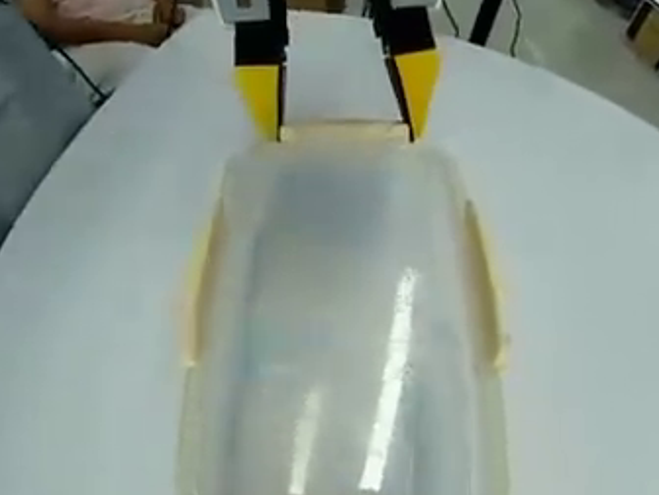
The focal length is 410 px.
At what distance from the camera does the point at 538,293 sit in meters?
0.273

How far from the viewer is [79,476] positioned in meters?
0.173

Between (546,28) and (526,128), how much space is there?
3.460m

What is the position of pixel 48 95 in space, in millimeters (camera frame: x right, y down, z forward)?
(-262, -165, 313)

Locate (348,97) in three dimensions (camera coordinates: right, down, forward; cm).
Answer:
(1.7, -14.9, 38.7)

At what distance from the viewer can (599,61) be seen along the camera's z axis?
2714 millimetres

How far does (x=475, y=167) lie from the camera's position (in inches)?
13.55

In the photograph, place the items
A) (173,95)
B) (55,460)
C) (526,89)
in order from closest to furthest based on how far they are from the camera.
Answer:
1. (55,460)
2. (173,95)
3. (526,89)

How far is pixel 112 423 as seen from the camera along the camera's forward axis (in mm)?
194

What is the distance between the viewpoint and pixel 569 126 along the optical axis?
0.428 metres

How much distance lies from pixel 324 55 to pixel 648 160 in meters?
0.435

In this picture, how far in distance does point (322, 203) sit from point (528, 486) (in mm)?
197

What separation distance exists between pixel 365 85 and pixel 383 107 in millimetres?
47

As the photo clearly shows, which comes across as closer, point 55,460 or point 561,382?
point 55,460

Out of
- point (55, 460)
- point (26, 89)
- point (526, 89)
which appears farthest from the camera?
point (526, 89)

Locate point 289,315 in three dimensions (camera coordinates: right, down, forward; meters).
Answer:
(-0.017, 0.029, 0.173)

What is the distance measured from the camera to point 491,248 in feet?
0.954

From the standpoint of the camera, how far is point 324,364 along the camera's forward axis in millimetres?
162

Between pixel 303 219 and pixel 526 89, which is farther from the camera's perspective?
pixel 526 89

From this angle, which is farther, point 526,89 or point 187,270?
point 526,89

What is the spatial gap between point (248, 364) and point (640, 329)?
30.8cm

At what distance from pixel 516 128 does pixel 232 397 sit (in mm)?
388

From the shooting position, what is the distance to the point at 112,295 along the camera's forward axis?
24.2 cm
